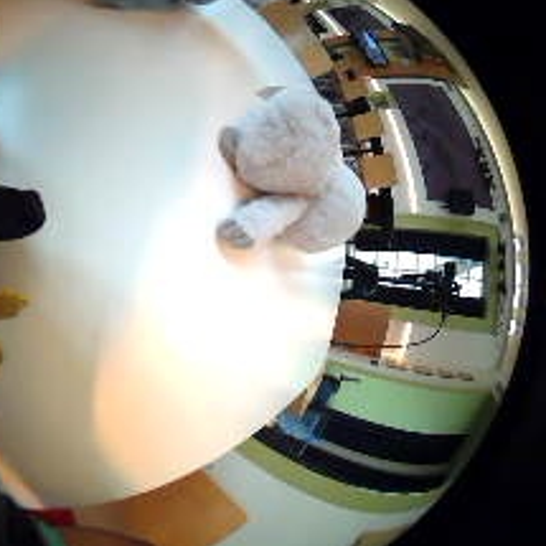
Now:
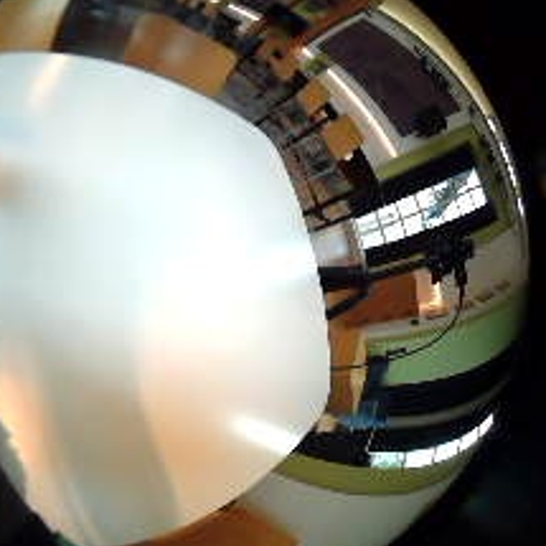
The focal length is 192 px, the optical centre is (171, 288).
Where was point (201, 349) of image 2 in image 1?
[311, 255]
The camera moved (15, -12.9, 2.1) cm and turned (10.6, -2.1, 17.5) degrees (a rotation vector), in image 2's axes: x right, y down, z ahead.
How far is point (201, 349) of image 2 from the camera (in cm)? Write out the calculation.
In image 1: (311, 255)
Lens distortion: too large to triangulate
Depth by eye ≈ 20.7 cm
